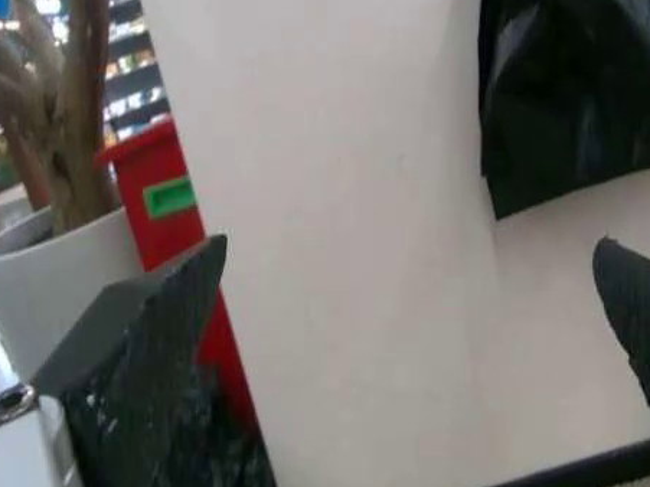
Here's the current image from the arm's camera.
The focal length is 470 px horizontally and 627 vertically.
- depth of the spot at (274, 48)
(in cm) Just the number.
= 58.6
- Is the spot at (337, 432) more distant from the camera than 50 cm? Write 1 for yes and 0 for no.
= 1
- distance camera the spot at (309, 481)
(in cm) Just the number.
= 74.7
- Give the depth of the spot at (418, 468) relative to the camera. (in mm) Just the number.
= 736
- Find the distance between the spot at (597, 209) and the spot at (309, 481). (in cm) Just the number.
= 53.5
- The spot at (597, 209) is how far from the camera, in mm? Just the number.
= 619
